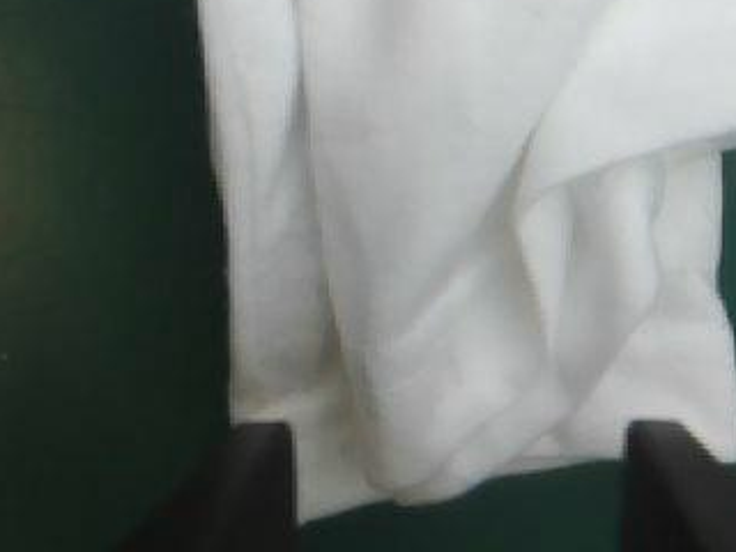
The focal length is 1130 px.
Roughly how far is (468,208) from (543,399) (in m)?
0.033

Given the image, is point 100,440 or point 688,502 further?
point 100,440

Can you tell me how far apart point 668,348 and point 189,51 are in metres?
0.087

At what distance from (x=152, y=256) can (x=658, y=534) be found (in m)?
0.098

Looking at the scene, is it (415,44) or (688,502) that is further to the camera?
(415,44)

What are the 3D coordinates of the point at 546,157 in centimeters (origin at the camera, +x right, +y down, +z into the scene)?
(2.6, -1.7, 16.1)

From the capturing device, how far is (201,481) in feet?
0.340

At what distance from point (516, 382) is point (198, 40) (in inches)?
2.69

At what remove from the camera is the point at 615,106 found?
163 mm

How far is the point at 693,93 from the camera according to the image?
0.540 ft

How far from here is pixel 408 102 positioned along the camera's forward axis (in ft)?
0.493

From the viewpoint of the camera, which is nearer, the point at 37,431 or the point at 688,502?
the point at 688,502

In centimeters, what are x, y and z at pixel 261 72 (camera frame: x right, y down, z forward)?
(-1.4, -2.7, 15.3)

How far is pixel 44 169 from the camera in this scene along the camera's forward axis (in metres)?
0.172

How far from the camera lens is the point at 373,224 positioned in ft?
0.506

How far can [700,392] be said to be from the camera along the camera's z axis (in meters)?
0.180

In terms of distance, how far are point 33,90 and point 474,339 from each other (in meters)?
0.073

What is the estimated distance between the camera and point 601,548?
19.2 cm

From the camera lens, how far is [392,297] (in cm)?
15.8

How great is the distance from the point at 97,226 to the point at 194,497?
8.3 cm

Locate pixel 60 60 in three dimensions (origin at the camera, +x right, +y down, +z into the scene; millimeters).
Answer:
(-44, -31, 167)
